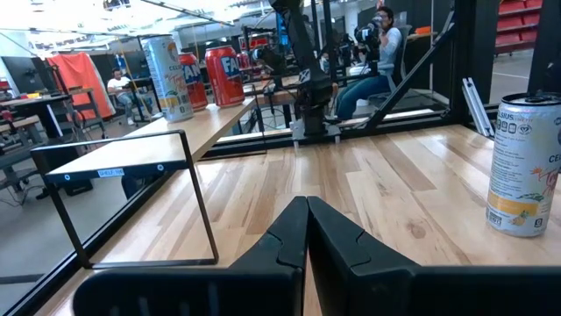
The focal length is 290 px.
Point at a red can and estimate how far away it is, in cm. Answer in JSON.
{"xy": [223, 67], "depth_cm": 57.9}
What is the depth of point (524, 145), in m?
0.285
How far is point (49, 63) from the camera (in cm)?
354.0
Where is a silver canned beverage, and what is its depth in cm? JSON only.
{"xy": [159, 45], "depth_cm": 49.5}
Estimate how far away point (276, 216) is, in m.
0.456
